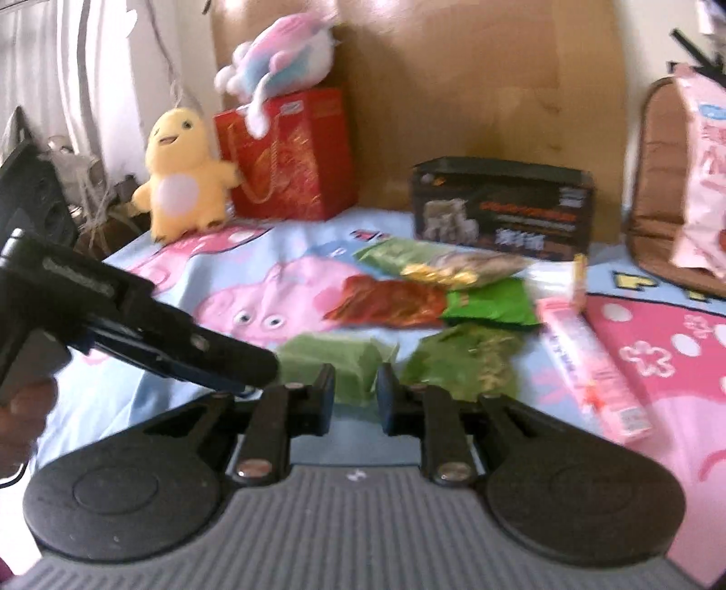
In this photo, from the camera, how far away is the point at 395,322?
0.232 m

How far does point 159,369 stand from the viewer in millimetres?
172

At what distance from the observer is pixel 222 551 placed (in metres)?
0.035

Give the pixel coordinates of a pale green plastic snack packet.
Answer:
(327, 357)

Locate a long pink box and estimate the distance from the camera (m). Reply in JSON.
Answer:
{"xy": [595, 368], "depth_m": 0.140}

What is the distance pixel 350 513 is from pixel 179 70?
0.911m

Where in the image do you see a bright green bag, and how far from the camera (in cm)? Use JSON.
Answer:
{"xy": [490, 307], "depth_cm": 20.8}

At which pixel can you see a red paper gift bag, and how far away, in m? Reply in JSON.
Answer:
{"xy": [286, 154], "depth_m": 0.450}

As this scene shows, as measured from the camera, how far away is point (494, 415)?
0.075m

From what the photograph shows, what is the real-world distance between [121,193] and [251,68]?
19.29 inches

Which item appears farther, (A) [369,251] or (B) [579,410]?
(A) [369,251]

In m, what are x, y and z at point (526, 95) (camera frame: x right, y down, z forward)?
(0.215, -0.244, 0.330)

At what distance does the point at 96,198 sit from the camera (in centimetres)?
62.6

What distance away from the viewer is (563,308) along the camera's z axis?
0.186 meters

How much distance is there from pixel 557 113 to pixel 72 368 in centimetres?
60.5

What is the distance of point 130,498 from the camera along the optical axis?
4.0cm

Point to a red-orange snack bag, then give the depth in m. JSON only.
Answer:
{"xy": [386, 304], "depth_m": 0.248}

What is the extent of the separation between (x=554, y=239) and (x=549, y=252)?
0.57 inches

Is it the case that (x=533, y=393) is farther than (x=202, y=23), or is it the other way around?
(x=202, y=23)

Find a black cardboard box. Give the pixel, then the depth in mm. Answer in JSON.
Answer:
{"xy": [499, 204], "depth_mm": 302}

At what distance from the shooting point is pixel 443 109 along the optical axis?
15.92 inches

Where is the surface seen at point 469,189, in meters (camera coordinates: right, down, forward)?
(0.116, -0.101, 0.314)

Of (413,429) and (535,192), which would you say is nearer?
(413,429)
